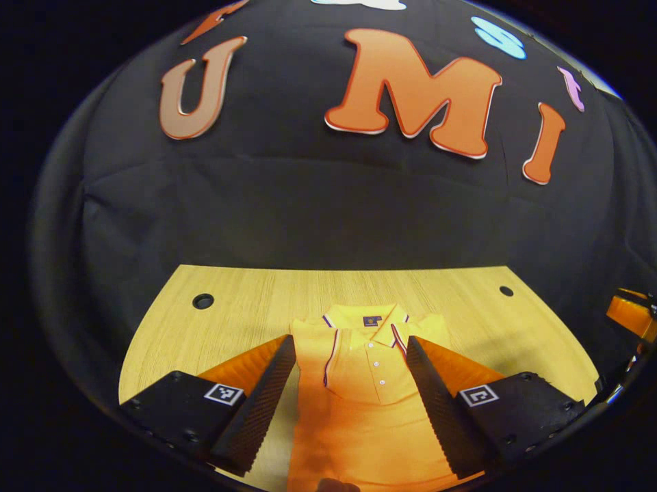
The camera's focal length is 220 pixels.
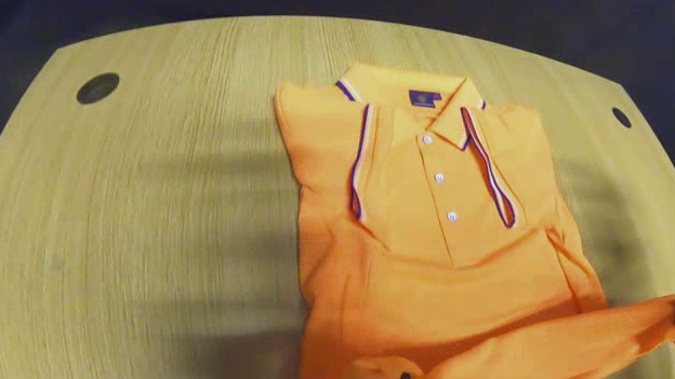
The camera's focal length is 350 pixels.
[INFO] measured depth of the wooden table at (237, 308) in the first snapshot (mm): 465
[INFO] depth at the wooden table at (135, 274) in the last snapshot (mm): 248
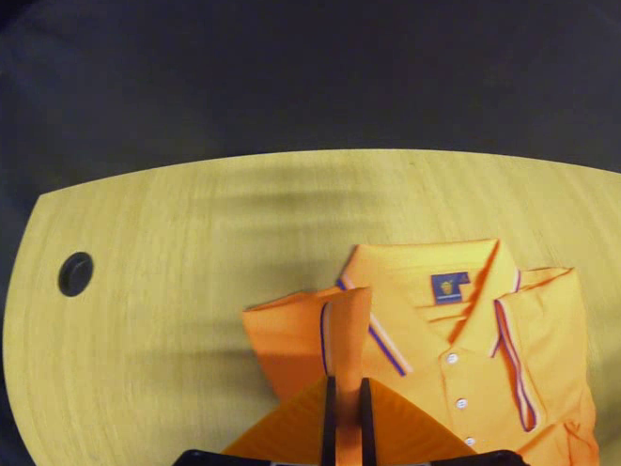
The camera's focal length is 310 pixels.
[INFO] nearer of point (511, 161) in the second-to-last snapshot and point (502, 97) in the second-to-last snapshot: point (511, 161) in the second-to-last snapshot
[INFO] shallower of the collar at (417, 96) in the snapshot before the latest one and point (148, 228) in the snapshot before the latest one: point (148, 228) in the snapshot before the latest one
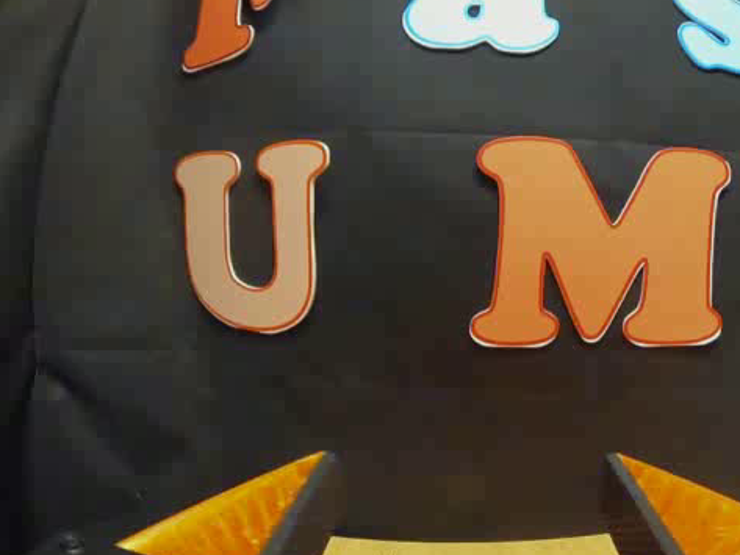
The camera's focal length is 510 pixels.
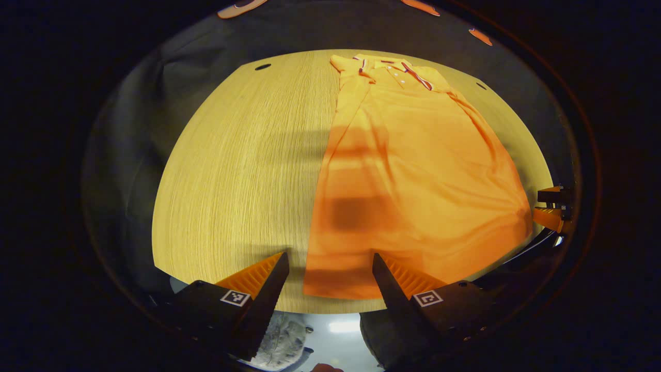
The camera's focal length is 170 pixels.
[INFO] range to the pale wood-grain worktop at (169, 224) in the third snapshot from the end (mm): 306
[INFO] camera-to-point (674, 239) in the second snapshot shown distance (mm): 370
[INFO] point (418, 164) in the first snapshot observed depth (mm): 429
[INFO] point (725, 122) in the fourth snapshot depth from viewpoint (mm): 637
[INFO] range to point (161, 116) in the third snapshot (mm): 271
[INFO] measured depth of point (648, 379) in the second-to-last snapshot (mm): 671
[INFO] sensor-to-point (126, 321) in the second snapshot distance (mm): 225
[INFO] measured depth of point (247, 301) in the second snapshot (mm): 252
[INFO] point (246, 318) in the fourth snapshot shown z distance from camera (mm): 775
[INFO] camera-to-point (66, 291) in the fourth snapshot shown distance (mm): 842
